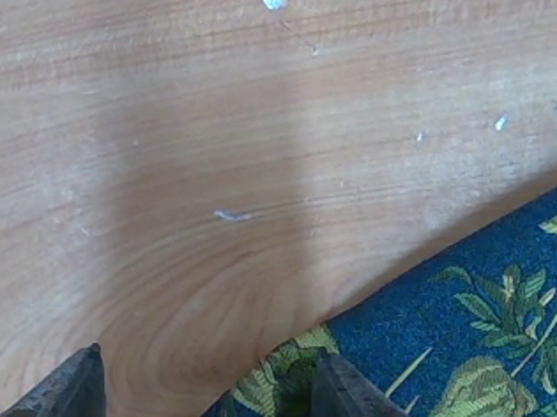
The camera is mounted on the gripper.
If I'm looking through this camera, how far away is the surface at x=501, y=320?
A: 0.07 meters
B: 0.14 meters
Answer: B: 0.14 meters
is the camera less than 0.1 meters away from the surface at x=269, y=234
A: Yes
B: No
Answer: B: No
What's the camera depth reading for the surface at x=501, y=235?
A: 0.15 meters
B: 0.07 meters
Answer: A: 0.15 meters
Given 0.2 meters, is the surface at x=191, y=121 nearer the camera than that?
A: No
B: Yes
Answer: B: Yes
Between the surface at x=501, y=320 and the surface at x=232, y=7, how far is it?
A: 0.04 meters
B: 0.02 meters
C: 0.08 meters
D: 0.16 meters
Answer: C: 0.08 meters
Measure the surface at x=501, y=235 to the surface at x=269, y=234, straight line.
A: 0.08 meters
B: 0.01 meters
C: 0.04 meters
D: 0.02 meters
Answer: C: 0.04 meters
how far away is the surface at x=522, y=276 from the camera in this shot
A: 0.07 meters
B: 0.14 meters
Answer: B: 0.14 meters
